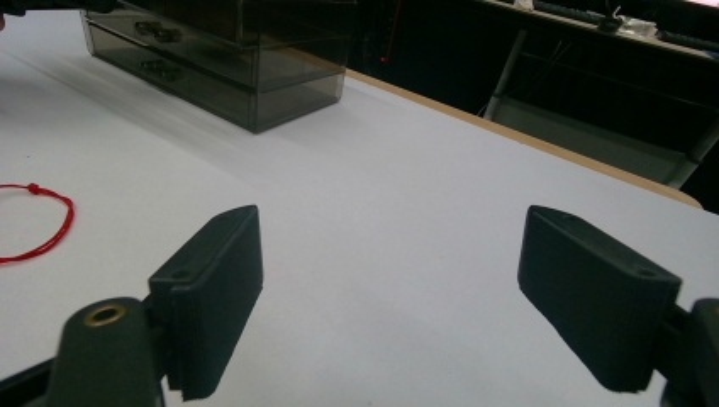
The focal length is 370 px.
Report the depth value at the spot at (268, 250). Answer in millimetres. Answer: 202 millimetres from the camera.
Report the depth value at the spot at (368, 304). Answer in millimetres. Answer: 184 millimetres from the camera.
Report the depth value at the spot at (624, 200). Answer in millimetres. Answer: 347 millimetres from the camera.
Report the depth value at the spot at (438, 246). Answer in millimetres. Answer: 233 millimetres from the camera.
Report the depth value at the spot at (457, 316). Answer in millimetres. Answer: 189 millimetres from the camera.
Report the depth value at the spot at (207, 138). Answer in millimetres. Answer: 290 millimetres from the camera.
Camera-to-spot at (178, 55) range? Answer in millimetres. Answer: It's roughly 317 millimetres from the lens.
